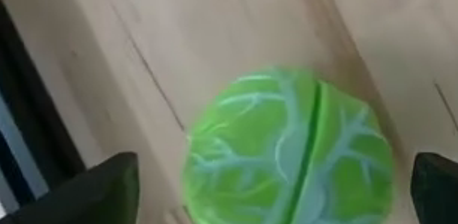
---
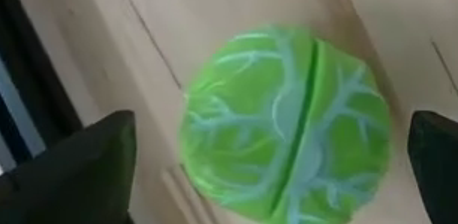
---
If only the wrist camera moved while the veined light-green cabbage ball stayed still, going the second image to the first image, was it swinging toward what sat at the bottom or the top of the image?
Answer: the top
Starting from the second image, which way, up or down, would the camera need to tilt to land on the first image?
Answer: up
